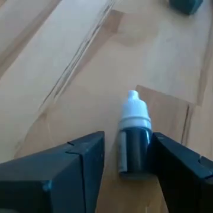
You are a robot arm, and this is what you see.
[request] what depth is the small dark food coloring bottle at (133, 141) at
(Unit: m)
[reply] 0.10 meters.
